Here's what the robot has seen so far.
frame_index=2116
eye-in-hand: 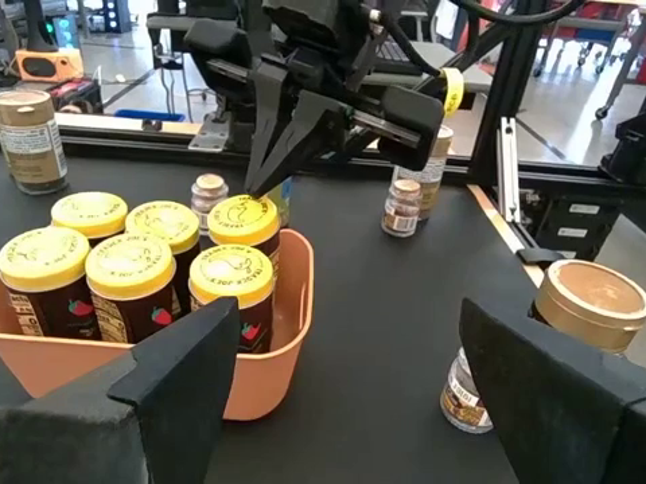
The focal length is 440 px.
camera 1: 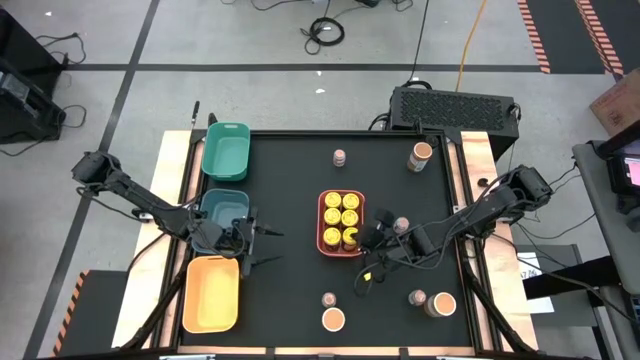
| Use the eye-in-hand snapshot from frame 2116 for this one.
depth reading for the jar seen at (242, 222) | 11.5 inches. |
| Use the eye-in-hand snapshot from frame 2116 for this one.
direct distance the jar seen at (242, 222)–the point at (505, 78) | 18.7 inches. |
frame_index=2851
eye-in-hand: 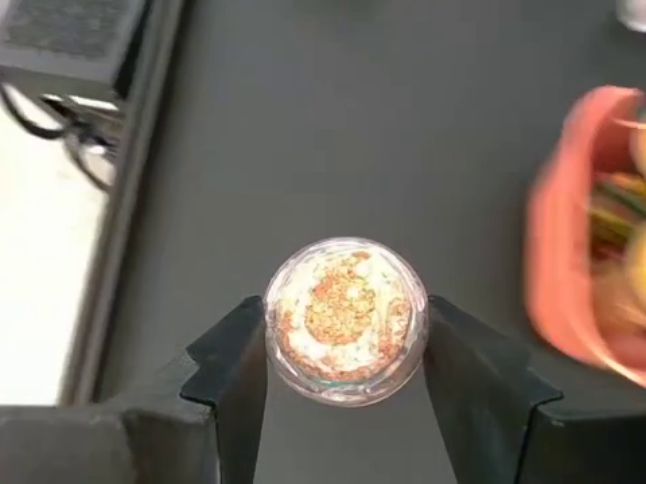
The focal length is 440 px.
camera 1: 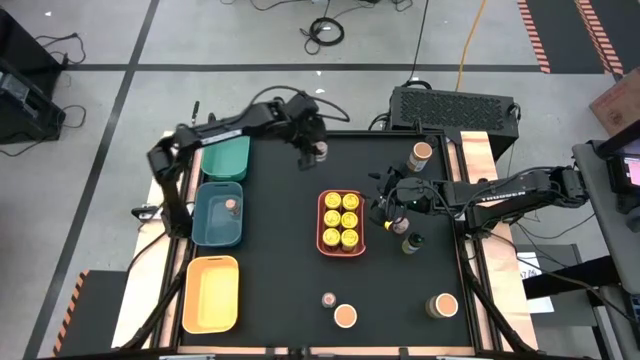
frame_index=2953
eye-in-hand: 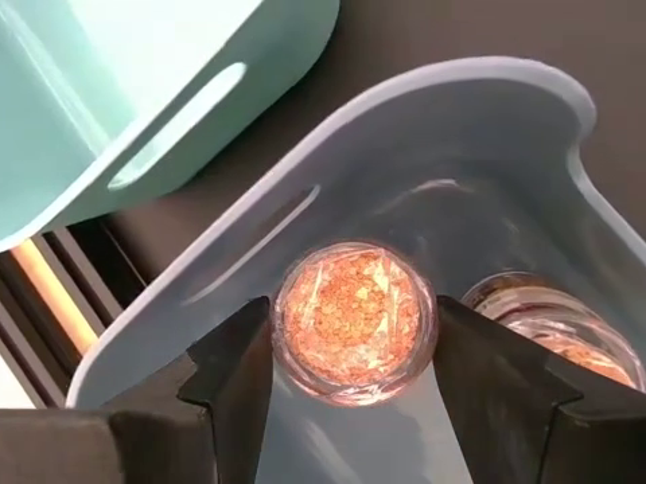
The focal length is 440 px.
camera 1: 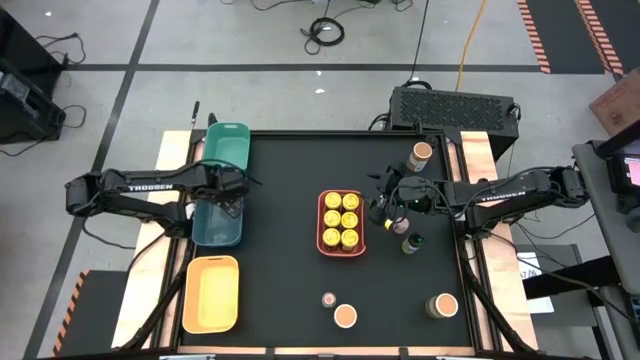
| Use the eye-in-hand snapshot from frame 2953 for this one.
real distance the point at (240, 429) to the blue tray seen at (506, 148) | 3.5 inches. |
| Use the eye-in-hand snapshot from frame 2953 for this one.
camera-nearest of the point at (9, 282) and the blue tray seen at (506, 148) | The blue tray seen at (506, 148). |
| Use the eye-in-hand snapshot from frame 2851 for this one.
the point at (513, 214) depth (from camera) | 11.4 inches. |
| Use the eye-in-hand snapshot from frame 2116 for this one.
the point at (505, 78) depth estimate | 23.5 inches. |
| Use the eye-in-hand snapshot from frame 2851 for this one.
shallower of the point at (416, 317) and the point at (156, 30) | The point at (416, 317). |
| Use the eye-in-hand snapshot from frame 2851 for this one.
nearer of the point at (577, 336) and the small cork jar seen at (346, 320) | The small cork jar seen at (346, 320). |
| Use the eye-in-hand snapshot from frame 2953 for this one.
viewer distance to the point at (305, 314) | 3.9 inches. |
